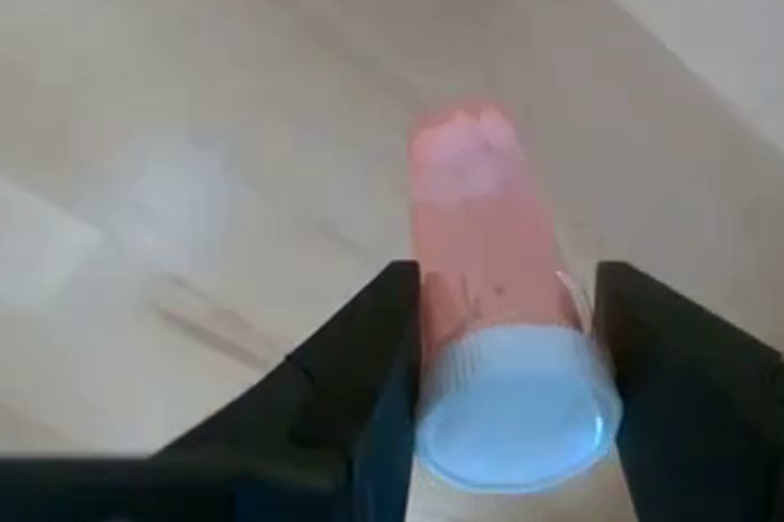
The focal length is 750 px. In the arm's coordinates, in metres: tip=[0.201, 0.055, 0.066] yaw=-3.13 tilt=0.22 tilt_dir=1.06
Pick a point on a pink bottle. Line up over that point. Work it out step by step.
Pink bottle: pixel (478, 274)
Going straight down, the gripper lands at: (513, 293)
Gap right in the image: about -0.005 m
Gap up in the image: about 0.008 m
Image right, in the arm's axes = (cos(yaw), sin(yaw)) = (cos(-3.13), sin(-3.13)) = (-1.000, -0.012)
Image up, in the arm's axes = (-sin(yaw), cos(yaw)) = (0.012, -1.000)
Move = gap right * image right + gap up * image up = -0.005 * (-1.000, -0.012) + 0.008 * (0.012, -1.000) = (0.005, -0.008) m
Goal = tip + move = (0.201, 0.055) + (0.005, -0.008) = (0.206, 0.047) m
Length of the move = sqrt(0.005^2 + (-0.008)^2) = 0.009 m
Lined up before the move (within 0.02 m)? 0.009 < 0.02, so yes
